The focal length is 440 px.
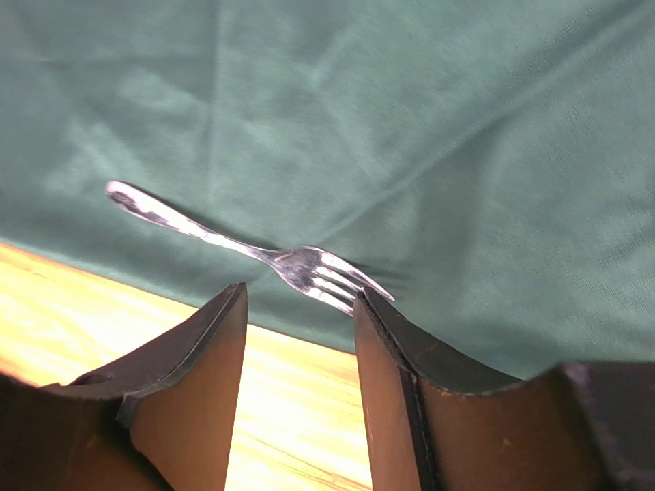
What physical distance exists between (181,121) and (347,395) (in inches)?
6.35

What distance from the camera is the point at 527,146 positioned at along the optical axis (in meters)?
0.177

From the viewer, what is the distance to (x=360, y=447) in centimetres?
22.2

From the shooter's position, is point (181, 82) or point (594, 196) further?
point (181, 82)

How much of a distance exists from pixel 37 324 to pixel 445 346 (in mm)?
283

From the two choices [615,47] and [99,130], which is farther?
[99,130]

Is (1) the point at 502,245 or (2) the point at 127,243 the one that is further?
(2) the point at 127,243

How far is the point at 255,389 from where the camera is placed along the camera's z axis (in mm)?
235

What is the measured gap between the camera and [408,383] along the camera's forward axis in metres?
0.071

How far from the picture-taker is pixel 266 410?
0.235 meters

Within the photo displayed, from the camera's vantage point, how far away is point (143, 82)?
22.1 cm

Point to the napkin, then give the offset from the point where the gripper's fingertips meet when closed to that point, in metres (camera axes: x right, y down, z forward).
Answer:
(443,134), offset (0.058, -0.063, 0.036)

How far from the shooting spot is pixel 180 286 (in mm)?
235

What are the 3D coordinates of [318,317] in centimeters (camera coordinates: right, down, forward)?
(-0.5, 3.5, 21.5)

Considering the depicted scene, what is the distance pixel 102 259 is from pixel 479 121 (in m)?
0.213

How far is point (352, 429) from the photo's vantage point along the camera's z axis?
0.222m

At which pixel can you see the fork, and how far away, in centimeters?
[228,241], 22.2 centimeters

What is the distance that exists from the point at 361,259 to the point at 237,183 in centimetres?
7.2

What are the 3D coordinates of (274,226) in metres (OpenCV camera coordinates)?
(-0.026, -0.009, 0.213)
